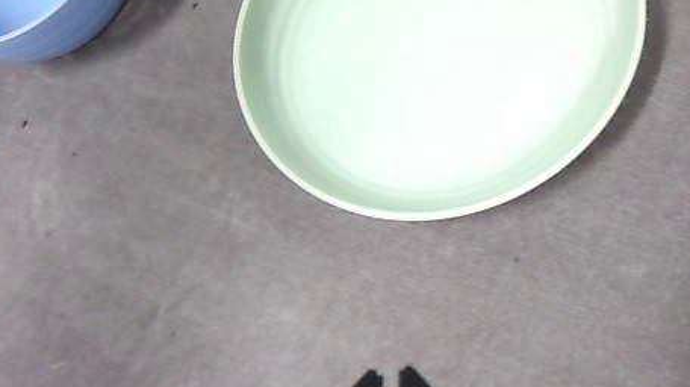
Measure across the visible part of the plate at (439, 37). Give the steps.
True span ≈ 20.5 cm
Edges: (235, 44), (642, 44)
Span in pixels = 642 - 235 = 407 px
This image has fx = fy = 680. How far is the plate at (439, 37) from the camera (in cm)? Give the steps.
Distance = focal length × true span / span in pixels = 680 × 20.5 / 407 = 34.3 cm
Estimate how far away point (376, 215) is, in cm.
32.1
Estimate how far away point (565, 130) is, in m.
0.320
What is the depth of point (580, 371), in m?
0.295
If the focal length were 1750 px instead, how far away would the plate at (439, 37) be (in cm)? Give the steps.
Distance = focal length × true span / span in pixels = 1750 × 20.5 / 407 = 88.1 cm
